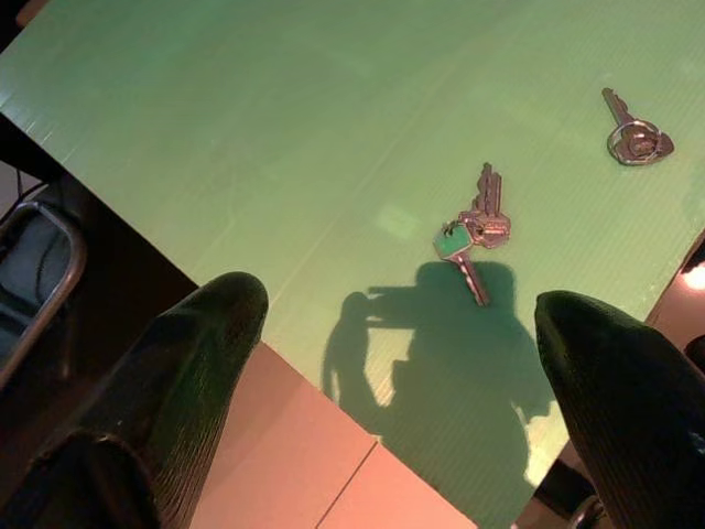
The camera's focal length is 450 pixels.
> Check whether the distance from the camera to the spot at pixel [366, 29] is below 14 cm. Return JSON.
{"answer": false}
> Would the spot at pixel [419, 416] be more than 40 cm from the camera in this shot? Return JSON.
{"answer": false}
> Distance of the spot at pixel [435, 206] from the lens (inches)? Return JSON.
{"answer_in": 9.6}
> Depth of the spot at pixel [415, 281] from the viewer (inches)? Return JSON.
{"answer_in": 9.1}
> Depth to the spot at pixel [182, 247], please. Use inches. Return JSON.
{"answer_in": 11.2}
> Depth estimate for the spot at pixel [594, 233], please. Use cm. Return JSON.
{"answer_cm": 21.5}
